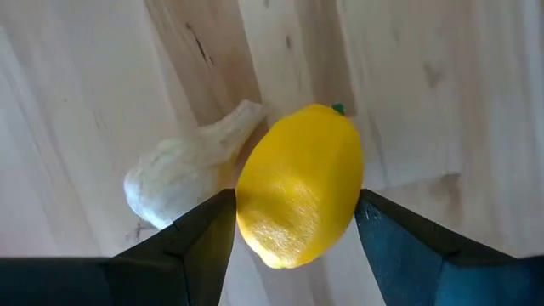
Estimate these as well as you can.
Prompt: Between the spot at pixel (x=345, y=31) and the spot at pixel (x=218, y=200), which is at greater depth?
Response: The spot at pixel (x=345, y=31).

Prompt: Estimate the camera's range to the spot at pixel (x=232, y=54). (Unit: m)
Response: The depth is 0.130 meters.

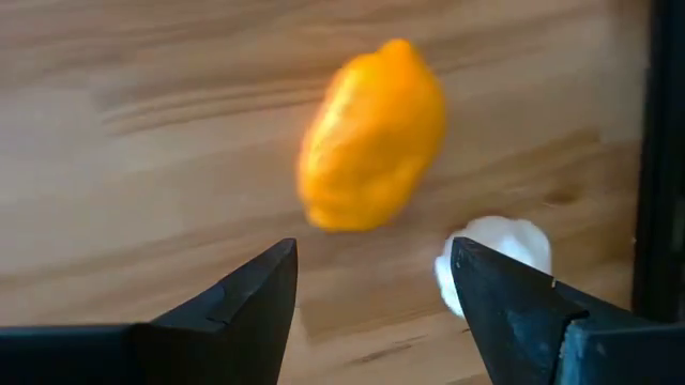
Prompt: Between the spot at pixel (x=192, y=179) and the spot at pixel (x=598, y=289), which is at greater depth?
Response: The spot at pixel (x=598, y=289).

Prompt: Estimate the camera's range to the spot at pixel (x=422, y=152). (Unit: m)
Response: The depth is 0.123 meters.

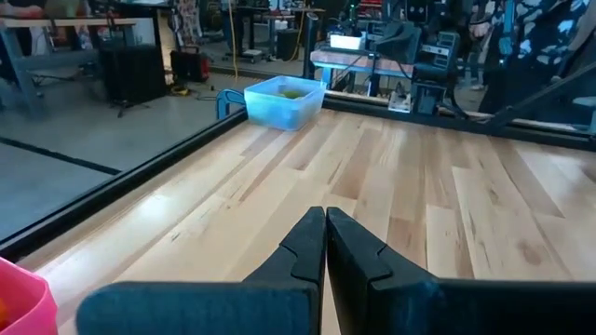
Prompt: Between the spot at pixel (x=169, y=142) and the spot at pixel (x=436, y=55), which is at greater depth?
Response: The spot at pixel (x=169, y=142).

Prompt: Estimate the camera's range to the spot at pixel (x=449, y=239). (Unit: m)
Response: The depth is 0.341 meters.

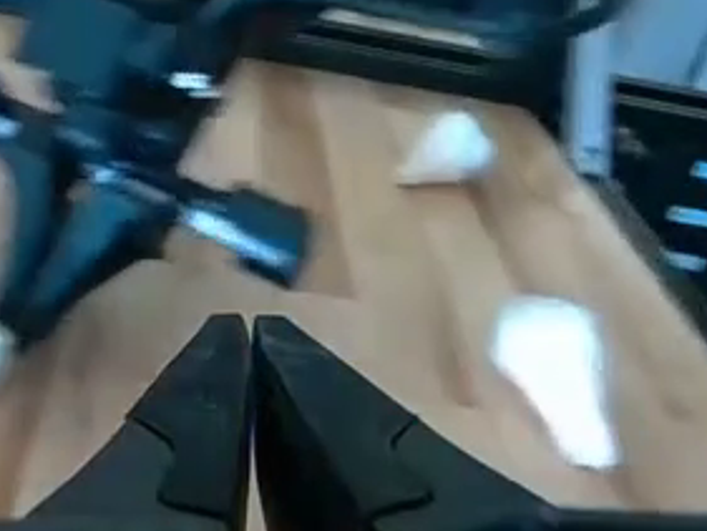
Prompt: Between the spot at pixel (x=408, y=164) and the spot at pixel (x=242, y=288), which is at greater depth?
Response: The spot at pixel (x=408, y=164).

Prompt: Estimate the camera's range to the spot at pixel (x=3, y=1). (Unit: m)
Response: The depth is 0.582 meters.

